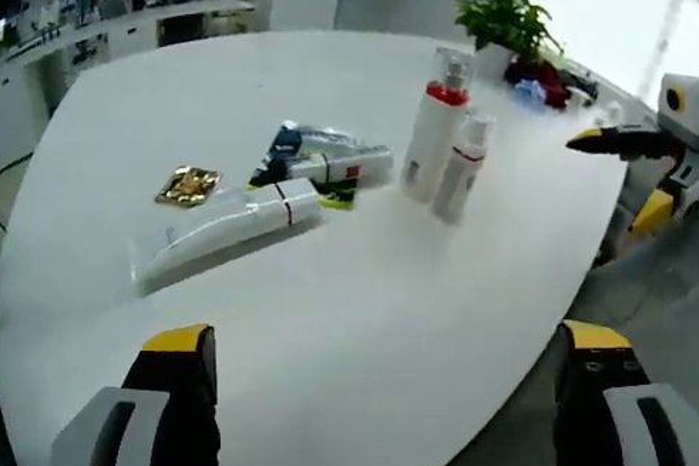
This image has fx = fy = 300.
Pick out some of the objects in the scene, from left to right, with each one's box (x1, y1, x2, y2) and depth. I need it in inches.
- white squeeze tube: [131, 180, 320, 285], 9.2 in
- white squeeze tube: [289, 145, 391, 184], 13.3 in
- white bottle: [400, 56, 468, 202], 10.9 in
- white bottle: [433, 113, 491, 222], 10.9 in
- light blue object: [513, 80, 545, 110], 31.4 in

